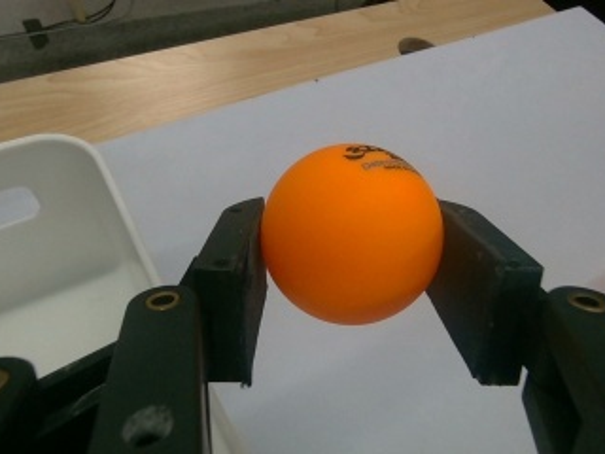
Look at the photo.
<question>How far away from the viewer does the spot at pixel (x=280, y=52) sit?
[a] 116 mm
[b] 392 mm
[c] 719 mm
[d] 214 mm</question>
<answer>[b] 392 mm</answer>
<question>I need the actual distance from the spot at pixel (x=72, y=330) to the spot at pixel (x=280, y=52), not the on-screen one.
[a] 36 mm
[b] 73 mm
[c] 302 mm
[d] 148 mm</question>
<answer>[c] 302 mm</answer>
<question>Of the spot at pixel (x=466, y=201) and the spot at pixel (x=29, y=161), which has the smaller depth?
[a] the spot at pixel (x=29, y=161)
[b] the spot at pixel (x=466, y=201)</question>
<answer>[a] the spot at pixel (x=29, y=161)</answer>
